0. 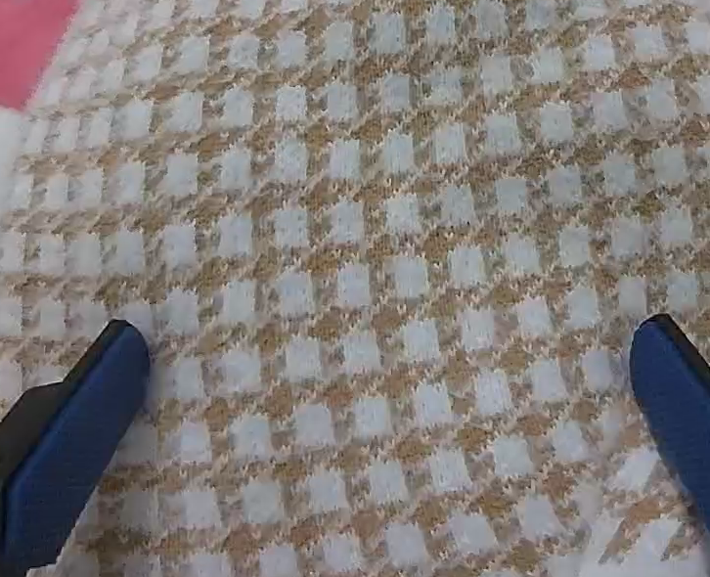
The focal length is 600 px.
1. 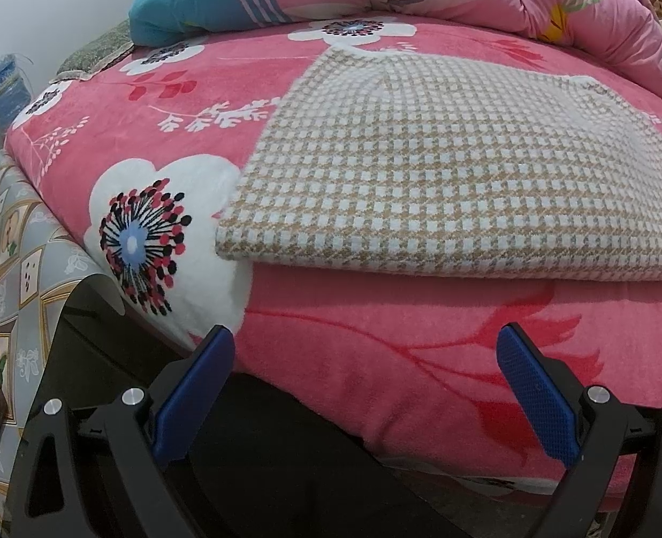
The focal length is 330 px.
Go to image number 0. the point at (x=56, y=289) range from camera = 12.2 cm.
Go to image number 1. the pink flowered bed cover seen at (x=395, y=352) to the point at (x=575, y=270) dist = 13.5 cm.
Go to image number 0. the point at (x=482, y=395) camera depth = 10.8 cm.
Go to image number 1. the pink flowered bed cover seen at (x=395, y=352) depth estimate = 20.1 cm.
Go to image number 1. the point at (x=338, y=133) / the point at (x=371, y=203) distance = 7.6 cm.
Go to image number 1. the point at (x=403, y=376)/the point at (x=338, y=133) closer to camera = The point at (x=403, y=376).
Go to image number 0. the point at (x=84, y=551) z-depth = 10.6 cm.
